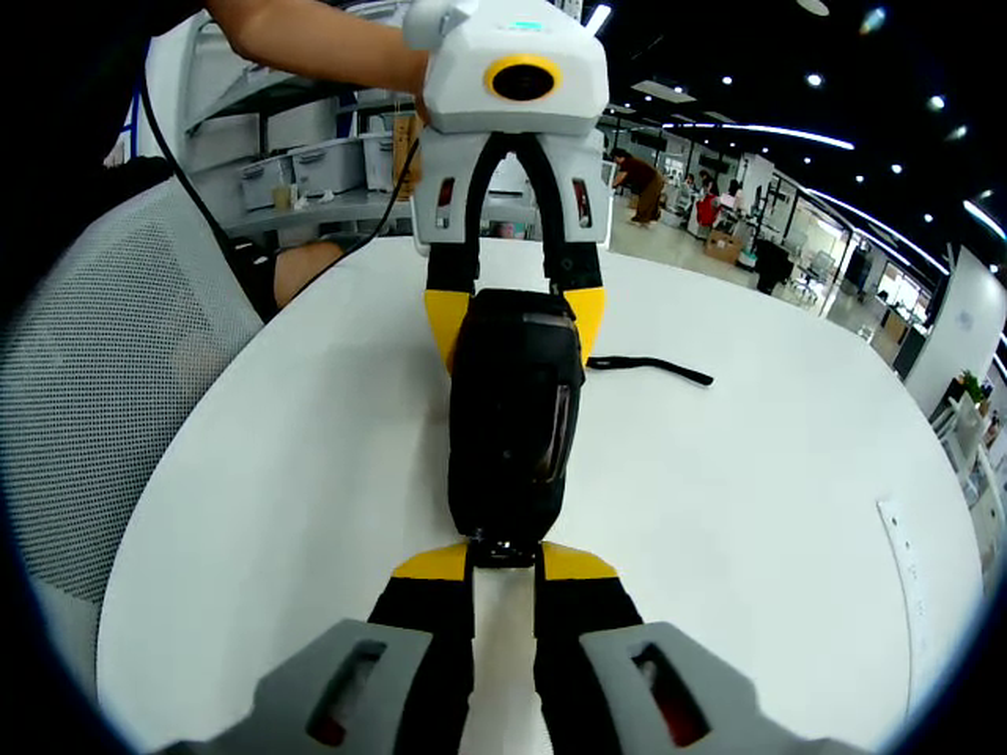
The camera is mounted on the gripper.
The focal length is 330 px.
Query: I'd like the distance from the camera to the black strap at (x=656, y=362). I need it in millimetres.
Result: Depth: 236 mm.
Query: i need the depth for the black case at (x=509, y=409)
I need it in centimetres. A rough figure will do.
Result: It's roughly 10 cm from the lens.
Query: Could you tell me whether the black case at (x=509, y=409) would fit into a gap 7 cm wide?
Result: yes
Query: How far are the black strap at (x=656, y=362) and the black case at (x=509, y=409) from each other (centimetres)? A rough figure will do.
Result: Roughly 18 cm.
